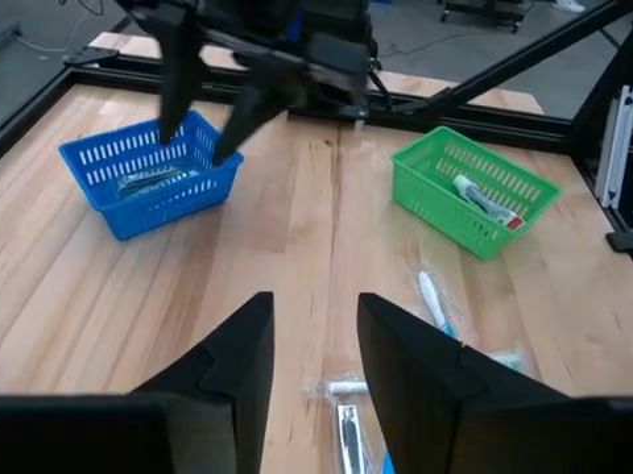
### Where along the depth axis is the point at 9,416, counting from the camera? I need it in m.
0.033 m.

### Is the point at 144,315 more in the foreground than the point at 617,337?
Yes.

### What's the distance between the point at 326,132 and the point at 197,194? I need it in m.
0.237 m.

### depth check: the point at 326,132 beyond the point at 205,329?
Yes.

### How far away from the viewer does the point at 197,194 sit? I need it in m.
0.422 m.

